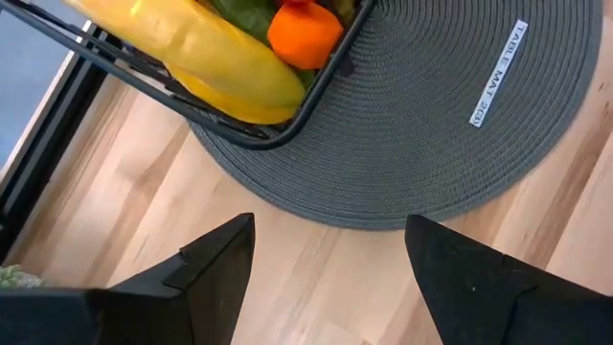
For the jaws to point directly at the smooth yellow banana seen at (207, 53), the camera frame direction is up.
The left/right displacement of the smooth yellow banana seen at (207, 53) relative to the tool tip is 6 centimetres left.
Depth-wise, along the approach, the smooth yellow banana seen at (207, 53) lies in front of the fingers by 7 centimetres.
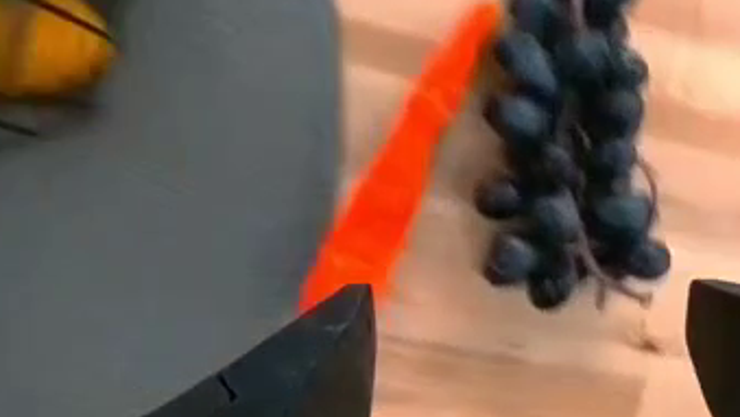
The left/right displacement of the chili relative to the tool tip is 4 centimetres left.
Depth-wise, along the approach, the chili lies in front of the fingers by 16 centimetres.
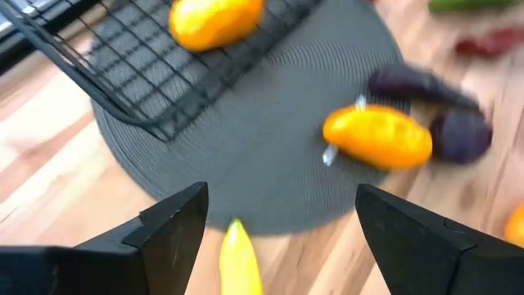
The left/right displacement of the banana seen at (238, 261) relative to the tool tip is 3 centimetres left.
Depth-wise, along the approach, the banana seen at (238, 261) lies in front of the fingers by 8 centimetres.
